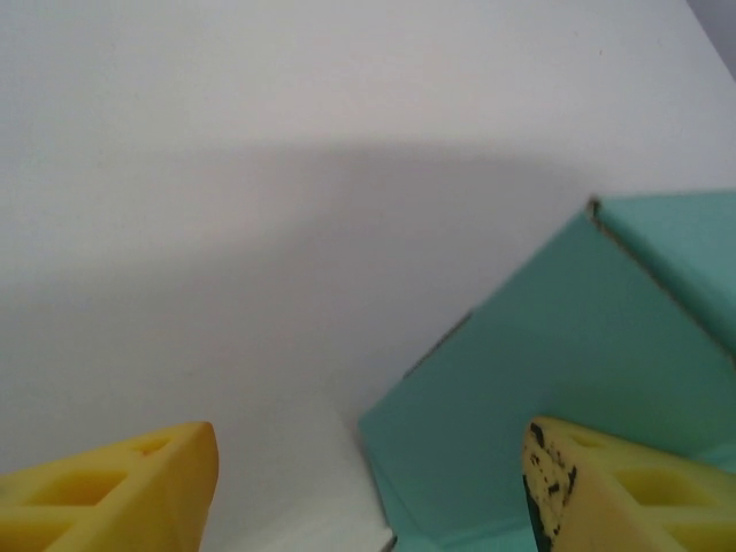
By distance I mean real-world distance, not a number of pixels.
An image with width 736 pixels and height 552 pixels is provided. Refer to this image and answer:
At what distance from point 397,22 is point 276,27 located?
77 mm

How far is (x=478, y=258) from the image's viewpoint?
0.685 ft

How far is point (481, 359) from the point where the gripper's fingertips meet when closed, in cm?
3.0

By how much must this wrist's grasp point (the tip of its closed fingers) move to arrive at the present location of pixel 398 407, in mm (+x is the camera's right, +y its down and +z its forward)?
(8, 3, 35)

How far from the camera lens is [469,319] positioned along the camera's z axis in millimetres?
100

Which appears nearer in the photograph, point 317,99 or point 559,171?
point 317,99

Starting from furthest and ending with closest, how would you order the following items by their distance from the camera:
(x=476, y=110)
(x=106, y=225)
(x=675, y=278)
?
(x=476, y=110) > (x=106, y=225) > (x=675, y=278)

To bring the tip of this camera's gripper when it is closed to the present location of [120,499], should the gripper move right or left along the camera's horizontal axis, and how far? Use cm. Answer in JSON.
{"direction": "left", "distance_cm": 3.6}

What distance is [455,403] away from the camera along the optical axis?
0.110 m

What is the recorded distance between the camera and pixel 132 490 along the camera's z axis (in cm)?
6.5

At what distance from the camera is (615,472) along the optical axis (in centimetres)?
6.8

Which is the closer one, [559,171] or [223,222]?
[223,222]

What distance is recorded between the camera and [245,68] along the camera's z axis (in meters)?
0.182

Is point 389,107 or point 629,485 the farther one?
point 389,107

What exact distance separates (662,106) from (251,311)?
41.5 centimetres

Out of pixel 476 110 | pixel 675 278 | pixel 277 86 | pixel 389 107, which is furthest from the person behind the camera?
pixel 476 110

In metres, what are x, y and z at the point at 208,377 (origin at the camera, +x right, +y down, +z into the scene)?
(-0.046, 0.030, 0.134)

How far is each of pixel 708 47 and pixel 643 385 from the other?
0.639m

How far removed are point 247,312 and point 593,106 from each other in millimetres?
302

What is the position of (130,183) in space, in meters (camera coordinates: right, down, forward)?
(-0.075, -0.030, 0.143)

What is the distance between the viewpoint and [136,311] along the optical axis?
0.431 feet

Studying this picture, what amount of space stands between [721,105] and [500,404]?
0.550 metres

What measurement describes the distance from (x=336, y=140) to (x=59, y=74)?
99 millimetres

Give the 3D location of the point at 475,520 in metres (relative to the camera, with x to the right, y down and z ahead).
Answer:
(0.028, 0.062, 0.114)

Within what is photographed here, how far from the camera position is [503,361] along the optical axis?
96mm

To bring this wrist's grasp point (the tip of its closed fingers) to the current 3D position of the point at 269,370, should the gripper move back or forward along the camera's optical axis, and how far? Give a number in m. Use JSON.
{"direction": "forward", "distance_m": 0.051}

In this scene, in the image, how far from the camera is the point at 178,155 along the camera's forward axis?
0.508ft
